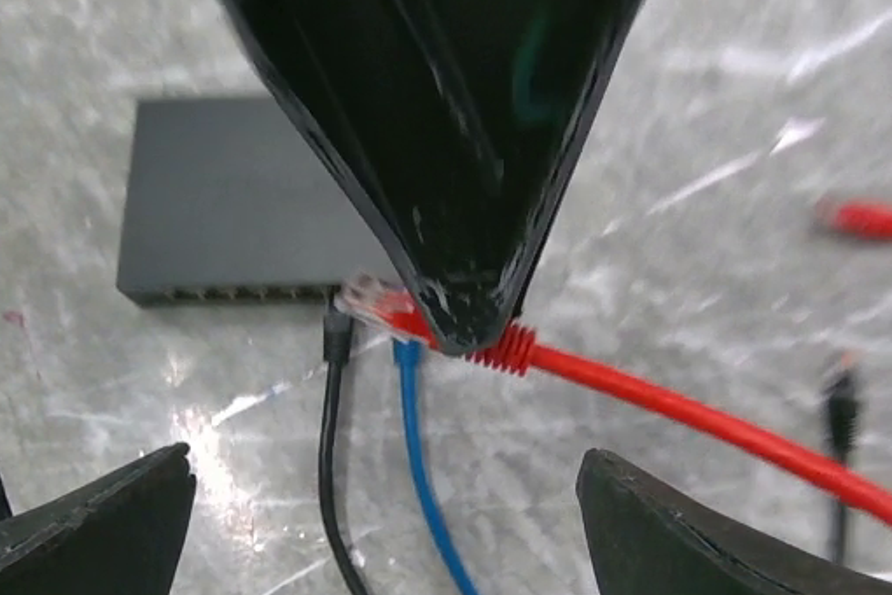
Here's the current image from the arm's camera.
Down or up: in the picture, where is the black plug at 842,392 compared with the red plug at 877,221? -> Down.
Assuming the red plug at 877,221 does not move, does the gripper need to slide leftward to line up with it? Reply YES or NO. -> NO.
For horizontal centring in the photo, must the black plug at 842,392 travel left or right? -> Left.
